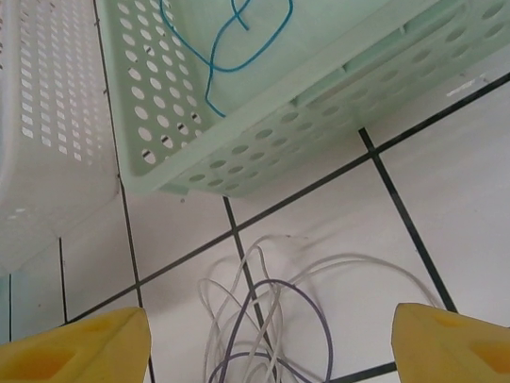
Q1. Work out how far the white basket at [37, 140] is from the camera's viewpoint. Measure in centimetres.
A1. 24.2 cm

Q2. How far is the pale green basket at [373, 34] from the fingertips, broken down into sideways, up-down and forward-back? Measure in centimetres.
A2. right: 3.5 cm, up: 6.3 cm and forward: 6.6 cm

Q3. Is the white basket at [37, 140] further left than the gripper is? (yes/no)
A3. yes

